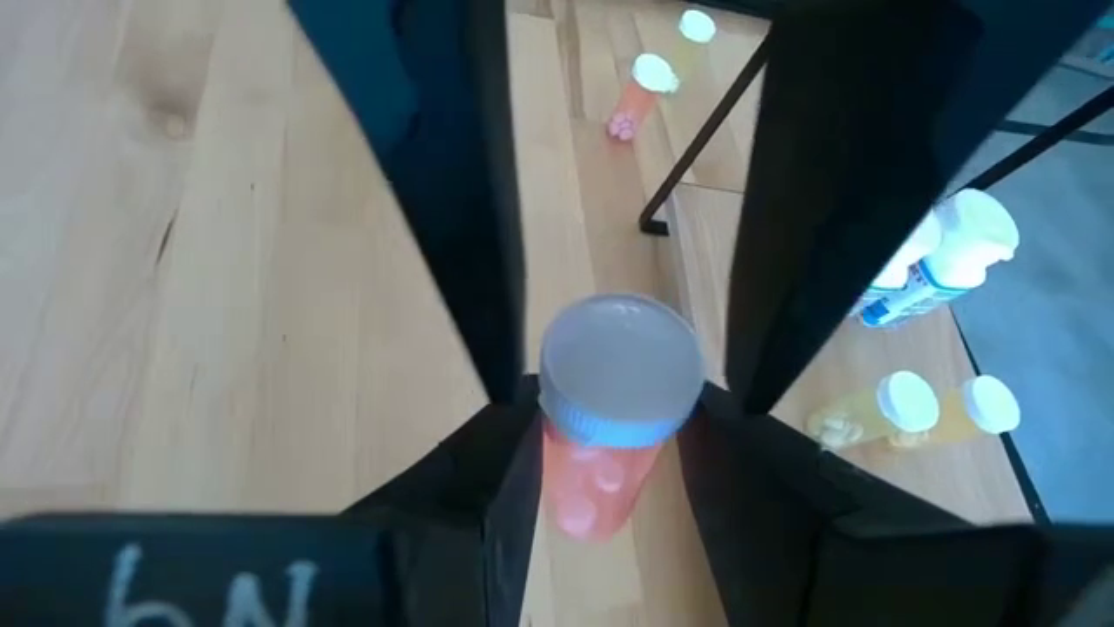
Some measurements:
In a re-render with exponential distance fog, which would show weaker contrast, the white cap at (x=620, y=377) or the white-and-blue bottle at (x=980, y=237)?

The white-and-blue bottle.

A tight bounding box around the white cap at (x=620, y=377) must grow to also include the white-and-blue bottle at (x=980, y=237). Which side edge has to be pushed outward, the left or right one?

Right.

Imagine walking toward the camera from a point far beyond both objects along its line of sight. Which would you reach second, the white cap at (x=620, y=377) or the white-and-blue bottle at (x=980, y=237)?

The white cap.

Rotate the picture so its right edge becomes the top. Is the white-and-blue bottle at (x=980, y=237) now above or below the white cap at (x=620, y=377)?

Above.

